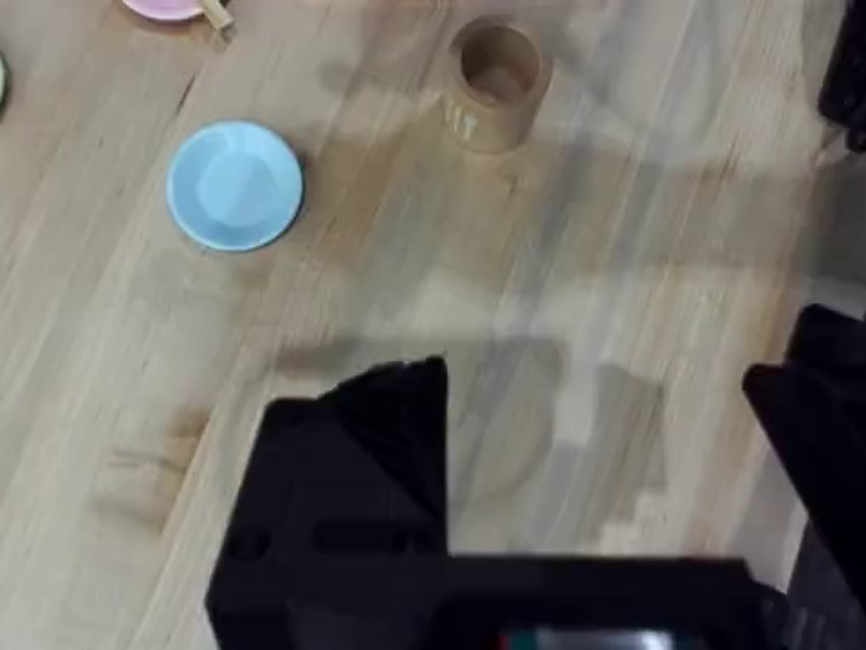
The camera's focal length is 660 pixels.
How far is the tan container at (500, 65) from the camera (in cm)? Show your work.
Physical size ≈ 5.5 cm
Edges: (445, 65), (538, 106)
Size in the image = √((538 − 445)² + (106 − 65)²) = 102 px
Distance from the camera = focal length × physical size / size in the image = 660 × 5.5 / 102 = 35.6 cm
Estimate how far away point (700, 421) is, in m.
0.404
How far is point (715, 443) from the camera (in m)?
0.403
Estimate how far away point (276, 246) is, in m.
0.399
